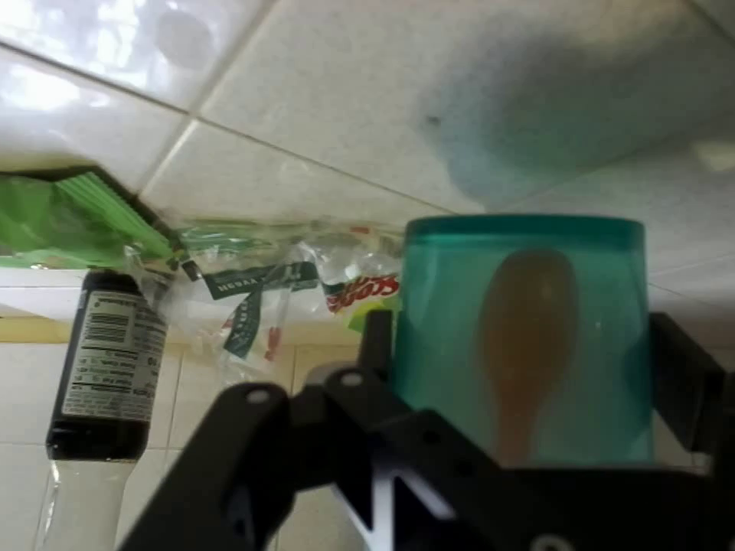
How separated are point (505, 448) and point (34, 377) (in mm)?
561

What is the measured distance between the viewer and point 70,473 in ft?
0.931

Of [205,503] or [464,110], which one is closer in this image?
[205,503]

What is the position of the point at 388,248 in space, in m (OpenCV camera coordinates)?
(0.009, -0.011, 0.237)

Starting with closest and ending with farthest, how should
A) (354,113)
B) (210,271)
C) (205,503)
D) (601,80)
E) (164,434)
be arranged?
1. (205,503)
2. (601,80)
3. (354,113)
4. (210,271)
5. (164,434)

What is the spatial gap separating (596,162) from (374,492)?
122 mm

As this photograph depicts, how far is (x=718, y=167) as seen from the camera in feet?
0.548

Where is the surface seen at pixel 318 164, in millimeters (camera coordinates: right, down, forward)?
(-16, -36, 184)

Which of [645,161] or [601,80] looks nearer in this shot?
[601,80]

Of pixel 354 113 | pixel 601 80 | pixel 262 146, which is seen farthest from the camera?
pixel 262 146

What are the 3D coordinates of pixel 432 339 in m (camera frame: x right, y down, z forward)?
(0.017, 0.017, 0.144)

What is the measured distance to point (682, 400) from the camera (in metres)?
0.130

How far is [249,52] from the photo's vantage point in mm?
135

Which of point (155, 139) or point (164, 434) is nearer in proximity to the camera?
point (155, 139)

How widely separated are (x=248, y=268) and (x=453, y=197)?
0.348ft

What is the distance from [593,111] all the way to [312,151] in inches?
3.27

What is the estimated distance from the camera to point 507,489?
7.8cm

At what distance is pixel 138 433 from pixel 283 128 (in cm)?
20.2

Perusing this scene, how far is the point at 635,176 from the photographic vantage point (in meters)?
0.176

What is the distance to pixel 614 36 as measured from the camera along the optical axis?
0.392 ft

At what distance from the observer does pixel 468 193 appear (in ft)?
0.643

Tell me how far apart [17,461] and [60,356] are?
0.331 feet

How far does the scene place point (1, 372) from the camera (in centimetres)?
57.5
